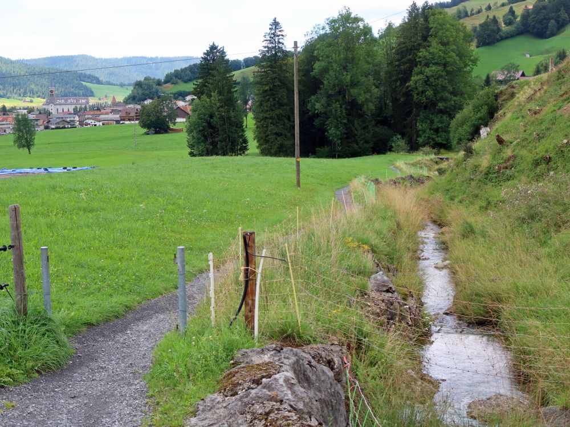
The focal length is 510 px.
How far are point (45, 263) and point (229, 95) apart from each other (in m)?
61.8

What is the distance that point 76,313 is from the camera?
28.0 ft

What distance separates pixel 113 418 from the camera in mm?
5527

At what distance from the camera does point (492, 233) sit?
47.8 feet

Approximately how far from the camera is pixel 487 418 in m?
6.57

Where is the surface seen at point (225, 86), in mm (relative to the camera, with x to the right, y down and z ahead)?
(-7729, -16457, 66688)

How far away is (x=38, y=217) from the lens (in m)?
14.6

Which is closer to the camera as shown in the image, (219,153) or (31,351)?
(31,351)

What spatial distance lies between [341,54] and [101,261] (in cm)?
5946

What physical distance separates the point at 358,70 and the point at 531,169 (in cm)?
4979

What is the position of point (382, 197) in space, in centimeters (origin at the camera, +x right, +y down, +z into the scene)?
(406, -65, 2136)

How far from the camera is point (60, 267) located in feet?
35.6

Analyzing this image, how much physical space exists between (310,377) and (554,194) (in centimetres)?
1268

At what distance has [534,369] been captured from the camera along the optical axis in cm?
777

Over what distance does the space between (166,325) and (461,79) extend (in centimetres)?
6528

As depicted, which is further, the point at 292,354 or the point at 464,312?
the point at 464,312

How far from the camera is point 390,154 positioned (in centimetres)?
6425

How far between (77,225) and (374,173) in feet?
97.1

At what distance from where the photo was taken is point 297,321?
7.04 m

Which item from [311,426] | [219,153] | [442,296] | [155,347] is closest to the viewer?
[311,426]

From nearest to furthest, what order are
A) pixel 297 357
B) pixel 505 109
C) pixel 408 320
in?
pixel 297 357 < pixel 408 320 < pixel 505 109

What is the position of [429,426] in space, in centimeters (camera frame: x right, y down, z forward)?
(174, 257, 620)

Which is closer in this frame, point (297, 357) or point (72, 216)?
point (297, 357)
